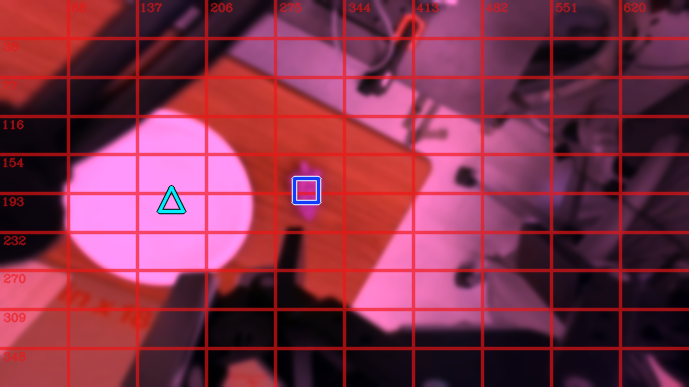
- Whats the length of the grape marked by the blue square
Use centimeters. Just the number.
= 6.5
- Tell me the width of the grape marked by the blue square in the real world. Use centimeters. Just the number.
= 4.1
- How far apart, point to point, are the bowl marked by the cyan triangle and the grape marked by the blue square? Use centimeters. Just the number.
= 17.5
